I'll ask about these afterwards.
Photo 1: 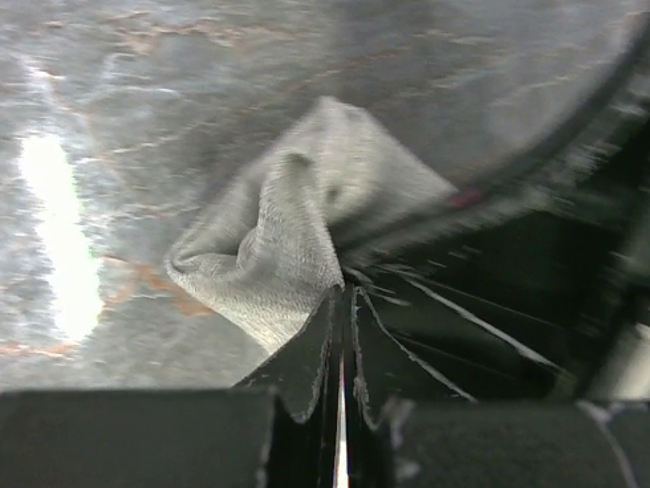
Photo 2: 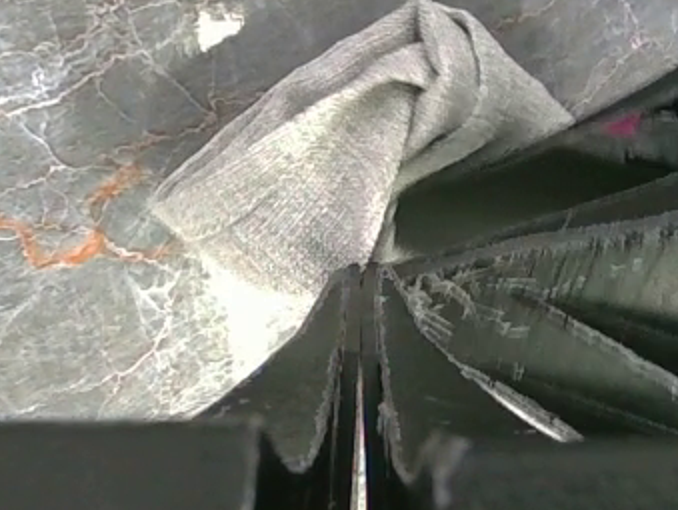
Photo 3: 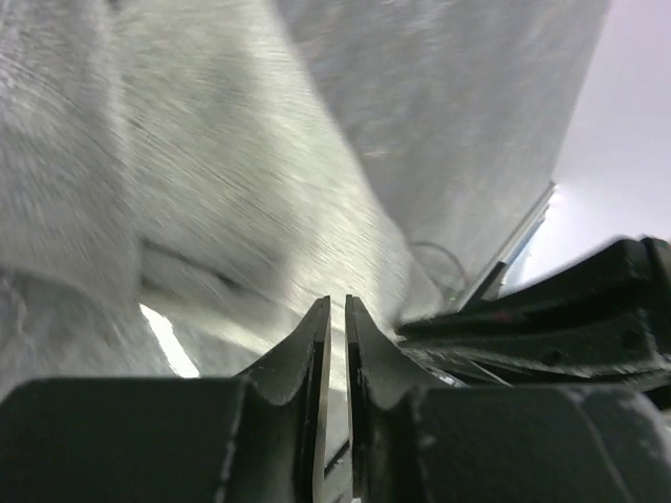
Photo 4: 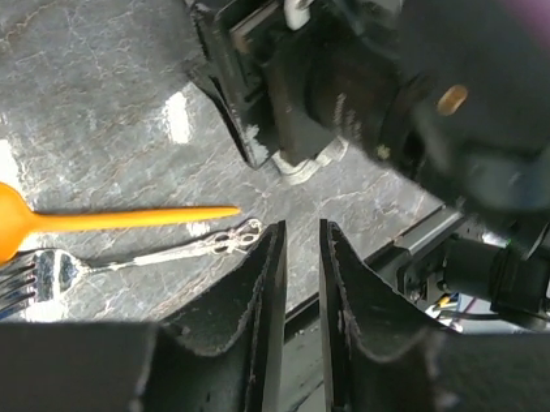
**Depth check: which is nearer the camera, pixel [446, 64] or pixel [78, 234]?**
pixel [446, 64]

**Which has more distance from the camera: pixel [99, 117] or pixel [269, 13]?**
pixel [99, 117]

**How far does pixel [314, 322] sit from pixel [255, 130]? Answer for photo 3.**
0.065 metres

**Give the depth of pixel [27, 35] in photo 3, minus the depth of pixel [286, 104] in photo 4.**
-0.114 metres

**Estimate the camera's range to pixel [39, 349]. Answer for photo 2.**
0.179 metres

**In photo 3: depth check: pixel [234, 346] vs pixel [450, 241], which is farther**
pixel [450, 241]

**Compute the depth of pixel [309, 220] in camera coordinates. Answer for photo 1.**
0.148 metres

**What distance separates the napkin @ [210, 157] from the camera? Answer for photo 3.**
0.124 metres

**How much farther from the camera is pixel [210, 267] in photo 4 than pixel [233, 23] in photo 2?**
0.172 metres

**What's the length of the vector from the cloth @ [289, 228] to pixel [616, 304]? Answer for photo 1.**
0.085 metres

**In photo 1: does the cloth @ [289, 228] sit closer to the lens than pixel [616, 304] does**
no

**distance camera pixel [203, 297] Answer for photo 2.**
0.190 metres

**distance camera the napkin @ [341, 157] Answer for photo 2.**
0.150 metres

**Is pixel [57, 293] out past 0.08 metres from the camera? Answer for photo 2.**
yes

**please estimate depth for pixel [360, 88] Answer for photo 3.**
0.170 metres

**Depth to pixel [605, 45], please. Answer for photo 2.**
0.207 metres

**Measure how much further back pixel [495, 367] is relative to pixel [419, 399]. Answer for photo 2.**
0.064 metres

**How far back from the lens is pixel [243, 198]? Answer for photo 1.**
0.163 metres

